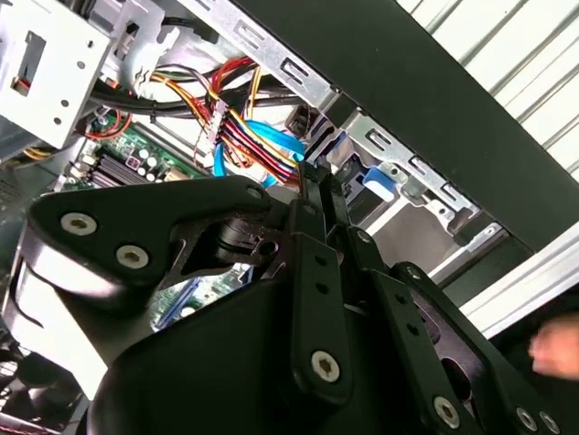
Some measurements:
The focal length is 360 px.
**How far from the camera would you say the spot at x=107, y=110 is (centimetres)?**
Approximately 29.9 centimeters.

**distance camera the spot at x=455, y=85
(Unit: centimetres)**
It's about 14.6 centimeters away.

**For this image, determine the depth of the spot at x=513, y=51. (Unit: centimetres)**
The depth is 30.1 centimeters.

**Which object lies further away from the lens, the spot at x=53, y=208 or the spot at x=547, y=190?**
Looks like the spot at x=547, y=190.

**Based on this photo, what's the distance between the spot at x=53, y=208 and the spot at x=107, y=361 (centimetres)?**
Roughly 3.2 centimeters in a straight line.

**Can you tell how far the spot at x=107, y=361 is from the camera (centimetres)?**
6.3 centimeters.

